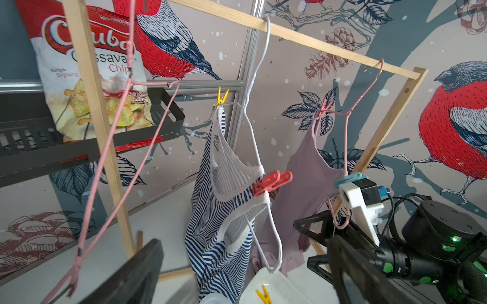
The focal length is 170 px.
> Sideways adjustment for the tray at 44,149, in cm? Round it. Number only. Positive means right.
-29
> How much farther forward along the tool axis is the teal clothespin at 357,175 than the fingertips, in cm? Round it. Number only.
18
> How far left/right must the TCP travel to sit in line with the red clothespin at 267,182, in cm? Round it. Number only. Use signs: + is right.
+4
